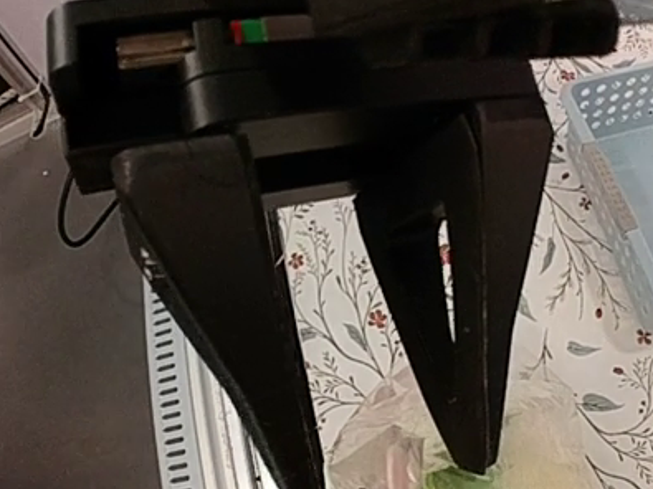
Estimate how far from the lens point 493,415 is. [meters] 0.114 m
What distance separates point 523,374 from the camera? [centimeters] 40.2 cm
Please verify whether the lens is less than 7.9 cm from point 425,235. No
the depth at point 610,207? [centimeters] 36.2 cm
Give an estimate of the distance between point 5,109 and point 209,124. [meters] 0.811 m
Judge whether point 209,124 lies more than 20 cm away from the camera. No
